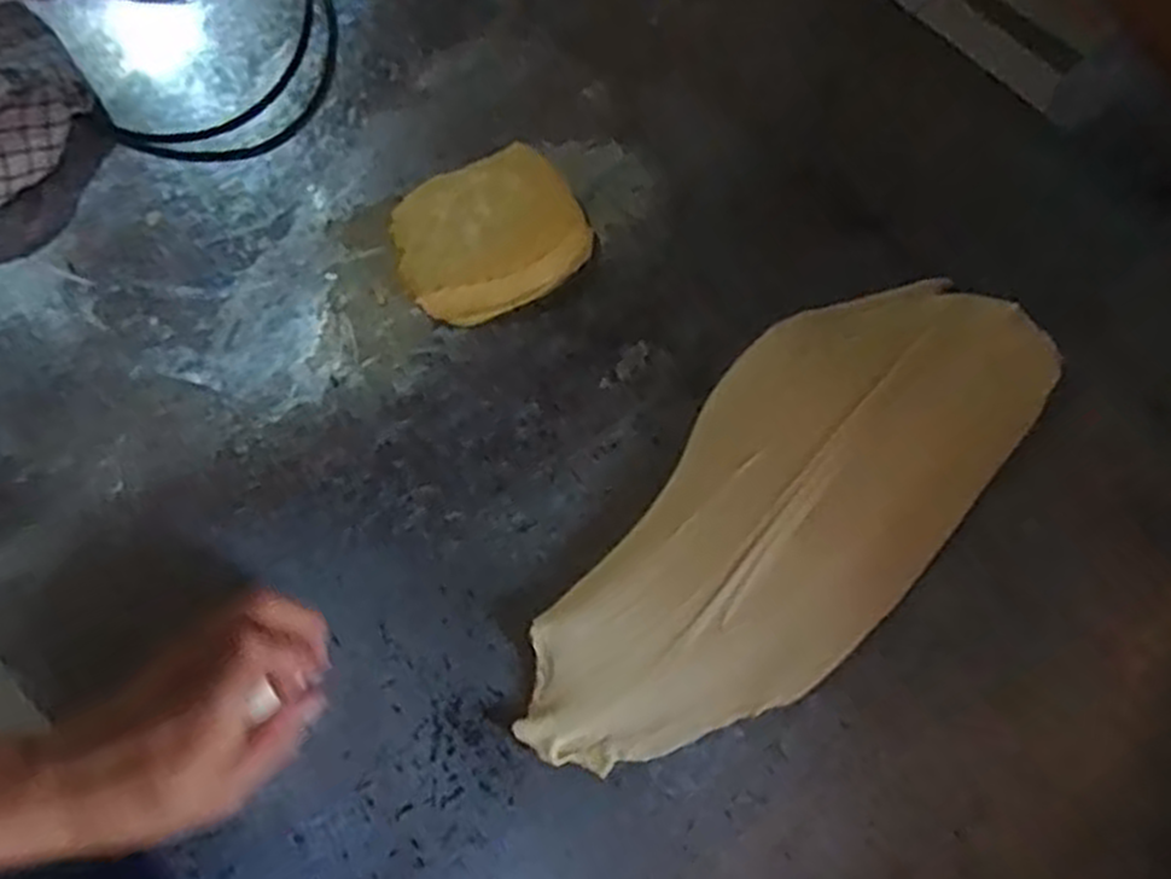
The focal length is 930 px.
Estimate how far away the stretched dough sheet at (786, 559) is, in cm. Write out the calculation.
Endpoints: (968, 293), (597, 776)
Actual size ≈ 30.5 cm
Size in pixels = √((968 − 597)² + (776 − 293)²) = 609 px
Distance = focal length × actual size / size in pixels = 930 × 30.5 / 609 = 46.6 cm
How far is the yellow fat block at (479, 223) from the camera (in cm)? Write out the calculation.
Endpoints: (399, 278), (577, 199)
Actual size ≈ 10.9 cm
Size in pixels = √((577 − 399)² + (278 − 199)²) = 195 px
Distance = focal length × actual size / size in pixels = 930 × 10.9 / 195 = 52.0 cm
